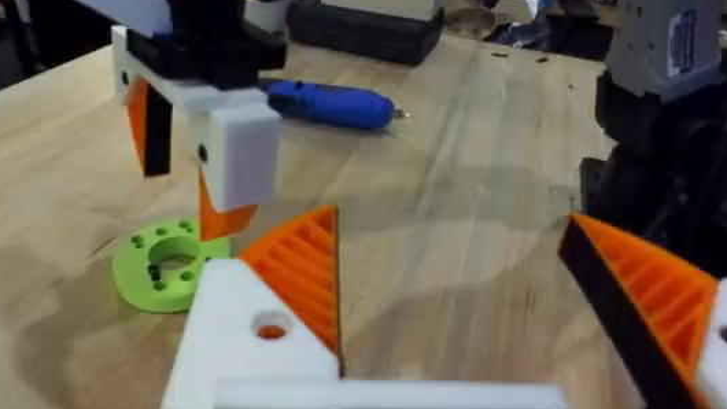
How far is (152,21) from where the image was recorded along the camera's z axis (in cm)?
22.9

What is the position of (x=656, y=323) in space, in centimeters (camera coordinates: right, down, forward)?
(10.1, 4.1, 17.9)

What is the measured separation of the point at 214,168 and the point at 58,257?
0.214 metres

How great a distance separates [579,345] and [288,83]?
1.390ft

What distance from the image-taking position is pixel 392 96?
69.6 centimetres

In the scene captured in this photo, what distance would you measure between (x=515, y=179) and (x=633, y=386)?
253 mm

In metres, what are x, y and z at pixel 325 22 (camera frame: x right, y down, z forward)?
(-0.061, -0.293, 0.802)

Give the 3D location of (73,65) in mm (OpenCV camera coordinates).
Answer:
(-413, -198, 687)

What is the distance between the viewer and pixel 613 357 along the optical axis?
0.368m

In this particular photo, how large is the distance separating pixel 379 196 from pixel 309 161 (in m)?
0.094

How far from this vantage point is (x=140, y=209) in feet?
1.454

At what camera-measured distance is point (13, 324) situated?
32.9 cm

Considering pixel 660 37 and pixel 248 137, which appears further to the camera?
pixel 660 37

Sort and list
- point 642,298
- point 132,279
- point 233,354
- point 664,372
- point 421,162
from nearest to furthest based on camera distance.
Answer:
1. point 233,354
2. point 664,372
3. point 642,298
4. point 132,279
5. point 421,162

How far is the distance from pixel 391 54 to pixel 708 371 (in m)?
0.721

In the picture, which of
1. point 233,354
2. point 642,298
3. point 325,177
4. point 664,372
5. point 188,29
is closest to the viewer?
point 233,354

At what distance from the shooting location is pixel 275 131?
0.867ft

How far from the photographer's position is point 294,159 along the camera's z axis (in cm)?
54.0

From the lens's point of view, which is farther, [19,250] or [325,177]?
[325,177]

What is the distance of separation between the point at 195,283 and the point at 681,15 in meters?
0.395

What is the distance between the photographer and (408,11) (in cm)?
80.3

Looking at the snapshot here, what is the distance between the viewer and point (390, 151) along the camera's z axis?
57.4 centimetres

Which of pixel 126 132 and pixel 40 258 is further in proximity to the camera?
pixel 126 132
